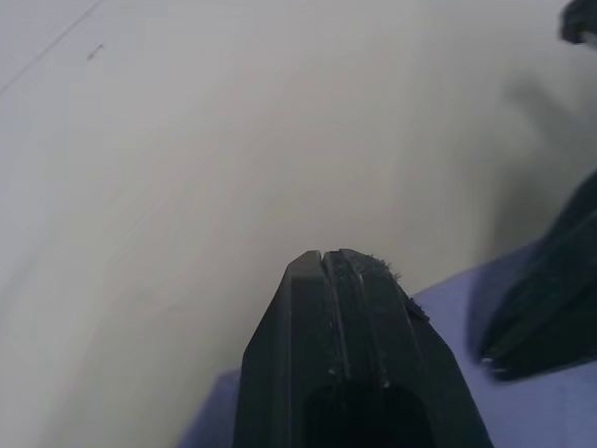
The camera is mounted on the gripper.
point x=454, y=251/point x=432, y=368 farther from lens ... Point x=454, y=251
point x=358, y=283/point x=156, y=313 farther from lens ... Point x=156, y=313
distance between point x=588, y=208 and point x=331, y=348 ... 5.8 centimeters
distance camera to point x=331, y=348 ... 6.0 centimeters
